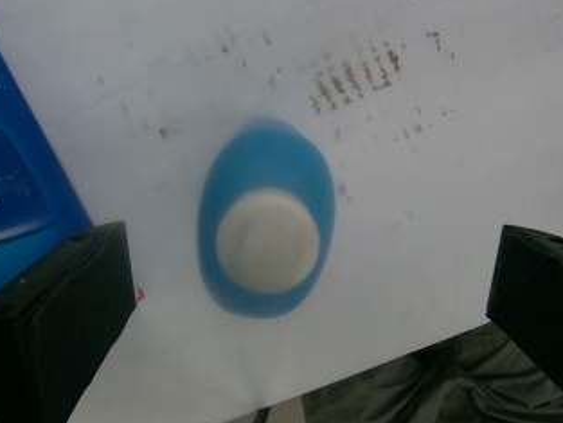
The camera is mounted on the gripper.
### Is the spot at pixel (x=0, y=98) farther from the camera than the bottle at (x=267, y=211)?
yes

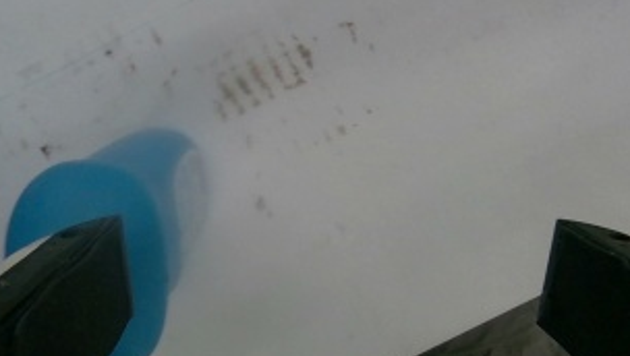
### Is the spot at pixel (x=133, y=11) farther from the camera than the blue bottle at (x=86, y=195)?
yes

